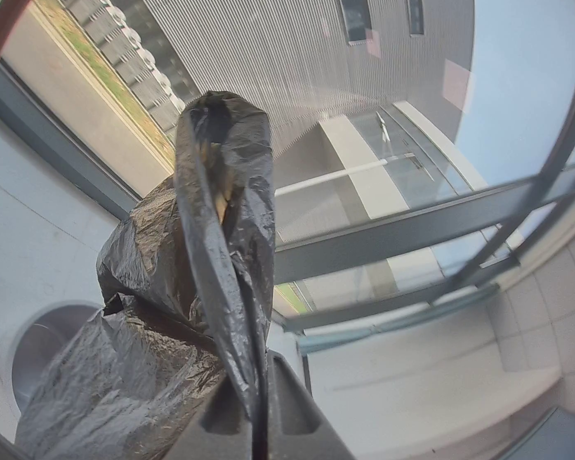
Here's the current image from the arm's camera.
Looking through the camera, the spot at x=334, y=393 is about 2409 mm away.
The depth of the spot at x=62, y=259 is 329 mm.
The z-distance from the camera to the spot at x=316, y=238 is 977 mm.
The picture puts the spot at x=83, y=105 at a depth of 326 mm.
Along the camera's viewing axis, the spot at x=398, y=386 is 2295 mm out.
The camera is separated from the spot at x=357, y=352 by 2623 mm.
